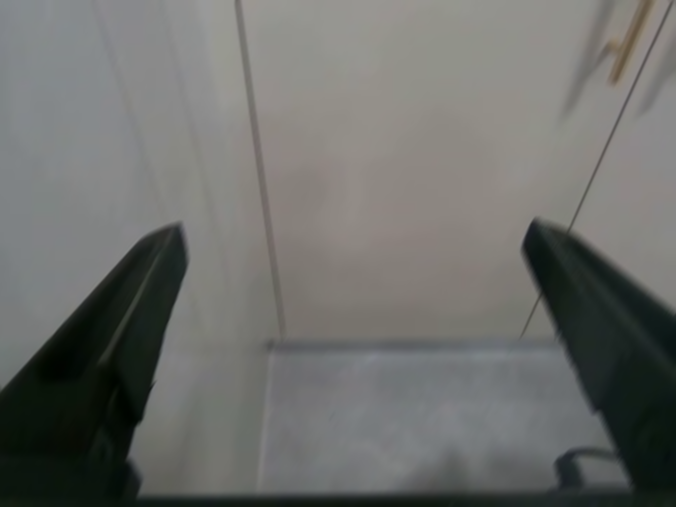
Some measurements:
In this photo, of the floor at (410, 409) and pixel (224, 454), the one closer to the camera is pixel (224, 454).
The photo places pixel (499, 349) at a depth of 814 millimetres.
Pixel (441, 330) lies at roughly 691 millimetres from the camera.
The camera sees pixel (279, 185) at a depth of 496 millimetres.
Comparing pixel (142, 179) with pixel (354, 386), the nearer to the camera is pixel (142, 179).
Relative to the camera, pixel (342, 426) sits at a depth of 711 millimetres.
